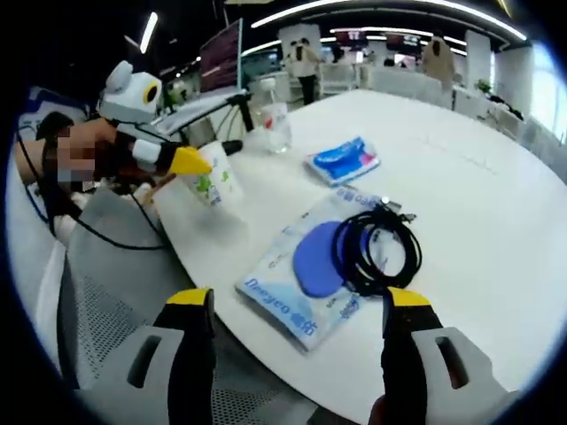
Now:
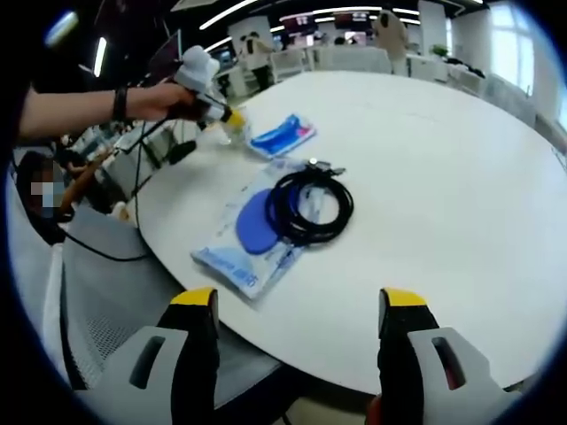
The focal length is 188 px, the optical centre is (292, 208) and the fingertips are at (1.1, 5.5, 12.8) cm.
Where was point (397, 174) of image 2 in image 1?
[458, 229]
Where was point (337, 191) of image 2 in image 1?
[405, 239]
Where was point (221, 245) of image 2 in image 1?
[273, 280]
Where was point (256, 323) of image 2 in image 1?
[307, 373]
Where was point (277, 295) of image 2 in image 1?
[334, 346]
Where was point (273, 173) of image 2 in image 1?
[339, 203]
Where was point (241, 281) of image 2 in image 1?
[298, 327]
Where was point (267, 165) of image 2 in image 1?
[332, 192]
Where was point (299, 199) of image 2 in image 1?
[370, 242]
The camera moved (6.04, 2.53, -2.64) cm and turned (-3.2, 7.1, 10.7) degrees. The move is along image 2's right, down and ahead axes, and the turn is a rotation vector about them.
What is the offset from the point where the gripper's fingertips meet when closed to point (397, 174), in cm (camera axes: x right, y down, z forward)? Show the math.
Same point in image 1: (458, 229)
Lens distortion: too large to triangulate
Estimated depth ≈ 25.5 cm
Right of the camera ≈ 16.1 cm
Down from the camera ≈ -5.1 cm
Offset = (right, down, depth) - fingertips = (16.1, -5.1, 25.5) - (1.1, 5.5, 12.8) = (15.0, -10.6, 12.7) cm
Between the fingers? no
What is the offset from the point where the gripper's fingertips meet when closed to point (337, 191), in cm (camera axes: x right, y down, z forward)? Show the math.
Same point in image 1: (405, 239)
Lens distortion: too large to triangulate
Estimated depth ≈ 24.4 cm
Right of the camera ≈ 6.0 cm
Down from the camera ≈ -2.2 cm
Offset = (right, down, depth) - fingertips = (6.0, -2.2, 24.4) - (1.1, 5.5, 12.8) = (4.9, -7.7, 11.6) cm
Between the fingers? no
